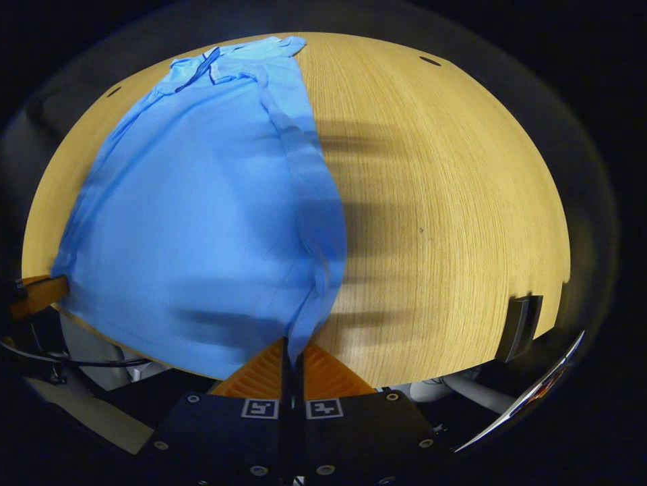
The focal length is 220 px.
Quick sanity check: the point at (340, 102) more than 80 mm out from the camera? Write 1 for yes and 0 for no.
1
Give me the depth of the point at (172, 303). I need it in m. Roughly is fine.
0.13
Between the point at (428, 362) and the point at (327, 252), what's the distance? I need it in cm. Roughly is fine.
14
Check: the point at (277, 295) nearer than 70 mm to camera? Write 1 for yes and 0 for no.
0
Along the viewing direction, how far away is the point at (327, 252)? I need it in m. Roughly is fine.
0.14
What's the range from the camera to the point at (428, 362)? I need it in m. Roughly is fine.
0.14
